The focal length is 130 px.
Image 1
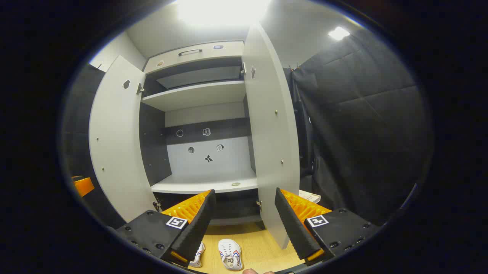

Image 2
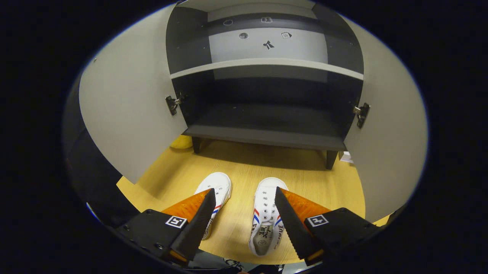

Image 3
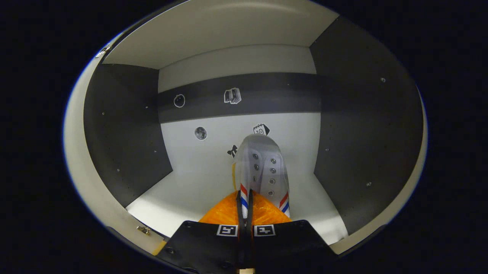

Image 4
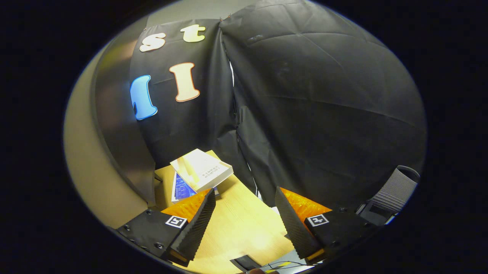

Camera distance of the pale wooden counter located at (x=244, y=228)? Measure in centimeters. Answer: I'd estimate 27.8 centimetres.
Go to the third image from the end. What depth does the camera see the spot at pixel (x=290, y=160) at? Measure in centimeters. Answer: Its depth is about 36.0 centimetres.
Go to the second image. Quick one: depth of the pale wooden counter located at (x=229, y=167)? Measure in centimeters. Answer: About 35.6 centimetres from the camera.
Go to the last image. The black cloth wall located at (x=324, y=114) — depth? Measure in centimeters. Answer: I'd estimate 38.6 centimetres.
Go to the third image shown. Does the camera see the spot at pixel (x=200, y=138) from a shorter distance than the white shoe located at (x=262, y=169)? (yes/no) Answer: no
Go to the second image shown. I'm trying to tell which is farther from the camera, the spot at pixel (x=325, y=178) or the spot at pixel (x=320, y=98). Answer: The spot at pixel (x=320, y=98) is further.
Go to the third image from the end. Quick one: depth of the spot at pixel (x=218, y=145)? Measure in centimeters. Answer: That's 44.4 centimetres.
